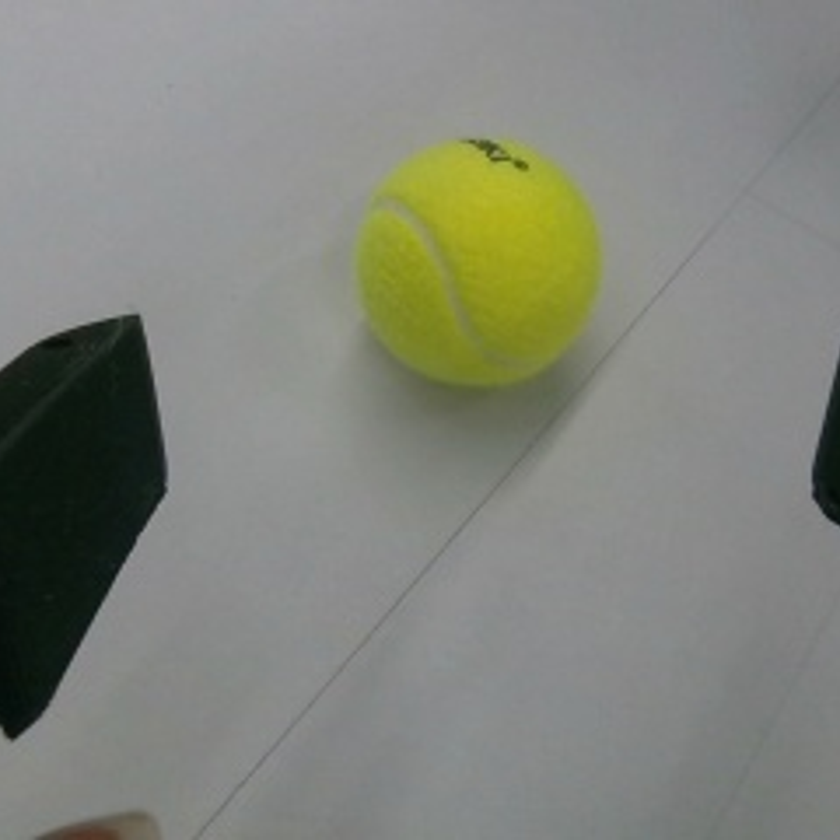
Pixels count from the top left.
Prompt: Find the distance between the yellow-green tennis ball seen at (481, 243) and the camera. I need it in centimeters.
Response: About 17.8 cm from the camera.

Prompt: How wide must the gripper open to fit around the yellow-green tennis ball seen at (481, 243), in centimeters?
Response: roughly 6.1 cm

